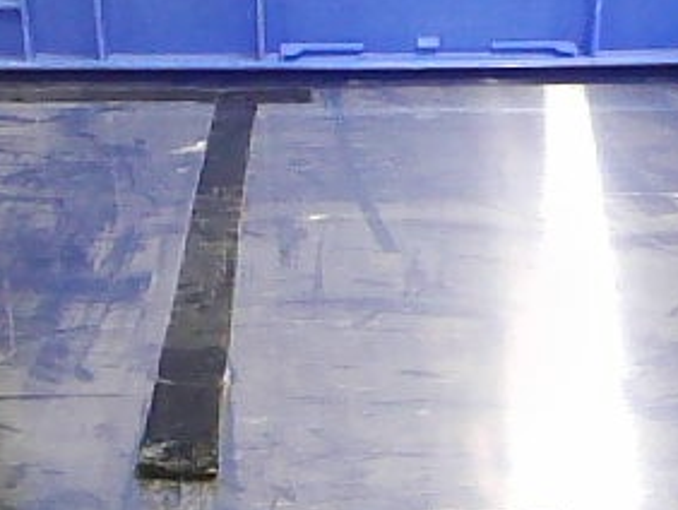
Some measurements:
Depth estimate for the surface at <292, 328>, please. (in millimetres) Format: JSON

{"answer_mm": 325}

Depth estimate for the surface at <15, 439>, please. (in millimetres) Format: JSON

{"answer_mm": 283}

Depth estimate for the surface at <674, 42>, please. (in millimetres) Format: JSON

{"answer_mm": 501}

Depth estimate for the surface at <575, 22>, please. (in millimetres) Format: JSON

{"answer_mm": 493}

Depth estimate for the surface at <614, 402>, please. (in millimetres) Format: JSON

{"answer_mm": 291}

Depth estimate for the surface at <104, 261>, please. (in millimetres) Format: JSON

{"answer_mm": 363}

